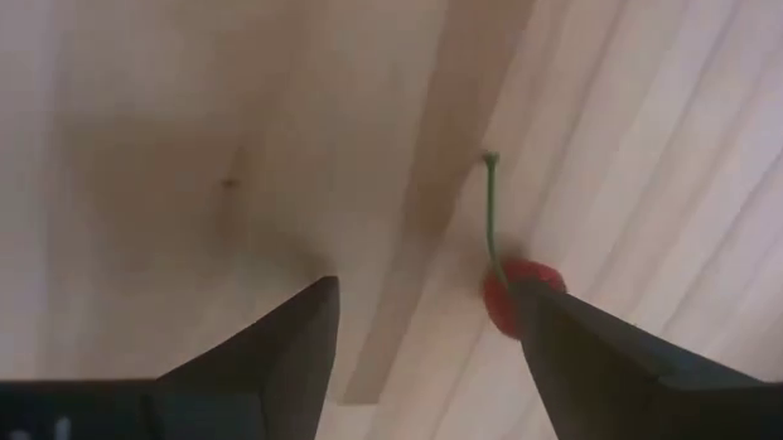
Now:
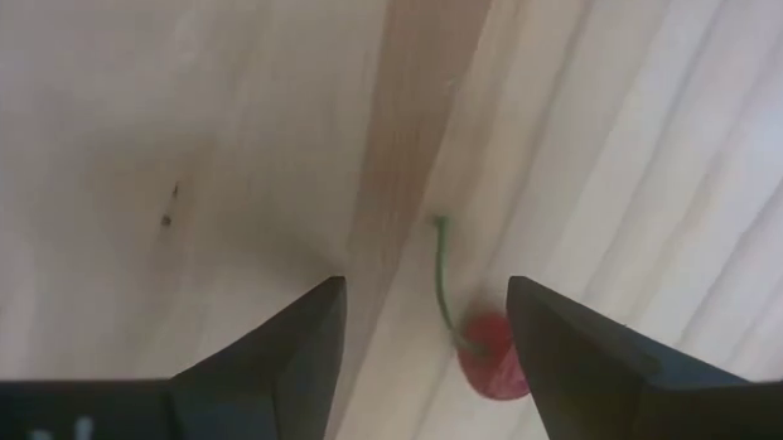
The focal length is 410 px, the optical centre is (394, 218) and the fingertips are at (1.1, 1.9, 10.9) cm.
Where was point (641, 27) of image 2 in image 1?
out of view
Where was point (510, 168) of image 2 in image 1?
[558, 118]
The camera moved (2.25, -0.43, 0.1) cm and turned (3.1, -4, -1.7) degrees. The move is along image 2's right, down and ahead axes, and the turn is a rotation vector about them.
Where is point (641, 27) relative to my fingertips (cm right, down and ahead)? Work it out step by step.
Match in image 1: out of view, so can't triangulate
Depth by eye ≈ 10.5 cm
Right of the camera = (x - centre x) × depth / focal length = (641 - 394) × 10.5 / 410 = 6.3 cm
Down from the camera = (y - centre y) × depth / focal length = (27 - 218) × 10.5 / 410 = -4.9 cm
From the fingertips = (right, down, depth) - fingertips = (6.3, -4.9, 10.5) - (1.1, 1.9, 10.9) = (5.2, -6.8, -0.4) cm
Is that point where the fingertips would close? no
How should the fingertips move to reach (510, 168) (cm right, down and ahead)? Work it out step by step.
Match in image 1: (558, 118)
Lens distortion: small
Corrected for the turn = (558, 118) rotated by (-3.1, 4, 1.7) degrees = (593, 144)
Parallax in x = 593 - 510 = 83 px
Pixels from centre = 593 - 394 = 199 px
Depth = (focal length × move right - pixels from centre × move ahead) / parallax = (410 × 2.25 - 199 × 0.1) / 83 = (922.5 - 19.9) / 83 = 902.6 / 83 = 10.9 cm
Right of the camera = (x - centre x) × depth / focal length = (510 - 394) × 10.9 / 410 = 3.1 cm
Down from the camera = (y - centre y) × depth / focal length = (168 - 218) × 10.9 / 410 = -1.3 cm
From the fingertips = (right, down, depth) - fingertips = (3.1, -1.3, 10.9) - (1.1, 1.9, 10.9) = (2.0, -3.2, 0.0) cm
Is that point where the fingertips would close? no
